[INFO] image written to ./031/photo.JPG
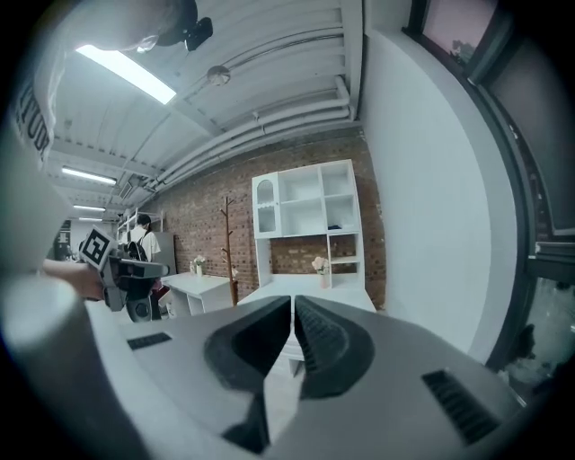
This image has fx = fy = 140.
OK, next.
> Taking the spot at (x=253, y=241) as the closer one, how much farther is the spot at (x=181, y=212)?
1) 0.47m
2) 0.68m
1
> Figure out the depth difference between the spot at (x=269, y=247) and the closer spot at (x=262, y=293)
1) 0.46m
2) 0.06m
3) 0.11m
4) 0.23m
1
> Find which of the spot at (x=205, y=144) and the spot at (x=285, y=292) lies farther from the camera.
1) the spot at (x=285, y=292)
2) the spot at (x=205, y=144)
2
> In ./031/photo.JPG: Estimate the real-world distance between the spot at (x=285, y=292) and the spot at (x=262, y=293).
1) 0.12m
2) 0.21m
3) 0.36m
2
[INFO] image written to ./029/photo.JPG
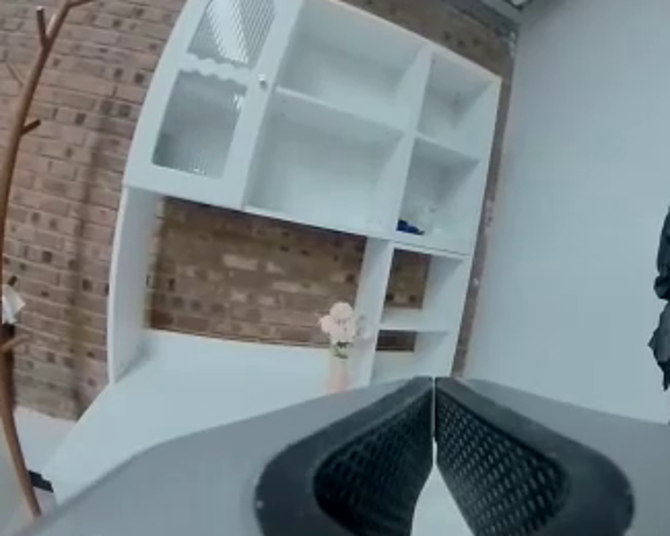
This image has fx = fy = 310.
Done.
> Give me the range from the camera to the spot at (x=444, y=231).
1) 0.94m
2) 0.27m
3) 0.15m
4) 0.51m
1
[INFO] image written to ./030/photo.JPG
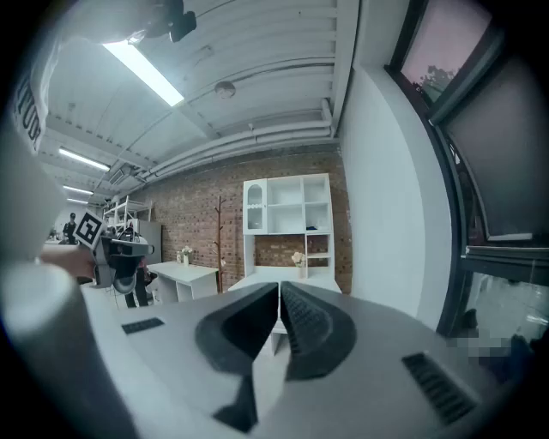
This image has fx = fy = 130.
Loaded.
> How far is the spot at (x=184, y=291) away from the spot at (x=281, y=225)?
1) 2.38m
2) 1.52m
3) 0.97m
2
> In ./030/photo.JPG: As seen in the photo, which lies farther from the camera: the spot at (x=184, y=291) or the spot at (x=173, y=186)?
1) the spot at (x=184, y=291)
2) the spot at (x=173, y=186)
2
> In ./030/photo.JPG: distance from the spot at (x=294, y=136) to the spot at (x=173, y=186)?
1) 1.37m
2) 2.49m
2
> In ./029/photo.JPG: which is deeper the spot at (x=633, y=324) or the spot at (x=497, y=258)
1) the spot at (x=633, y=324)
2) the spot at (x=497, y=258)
2
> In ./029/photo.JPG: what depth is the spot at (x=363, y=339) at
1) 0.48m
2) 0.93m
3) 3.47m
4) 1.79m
2
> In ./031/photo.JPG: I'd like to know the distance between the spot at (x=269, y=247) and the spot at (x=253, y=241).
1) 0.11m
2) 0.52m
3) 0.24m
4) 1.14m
3
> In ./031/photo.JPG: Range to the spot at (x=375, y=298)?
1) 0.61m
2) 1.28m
2
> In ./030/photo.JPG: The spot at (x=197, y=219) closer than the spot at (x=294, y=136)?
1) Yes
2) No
2
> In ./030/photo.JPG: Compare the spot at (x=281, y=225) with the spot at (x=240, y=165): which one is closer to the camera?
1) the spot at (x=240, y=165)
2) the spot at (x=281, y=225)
2
